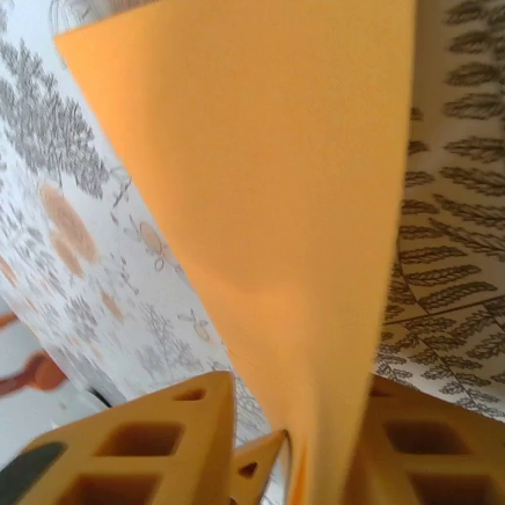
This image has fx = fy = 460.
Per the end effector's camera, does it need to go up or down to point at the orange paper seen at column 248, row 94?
up

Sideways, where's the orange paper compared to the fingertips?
0.6 centimetres left

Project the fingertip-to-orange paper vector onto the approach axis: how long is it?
1.1 centimetres

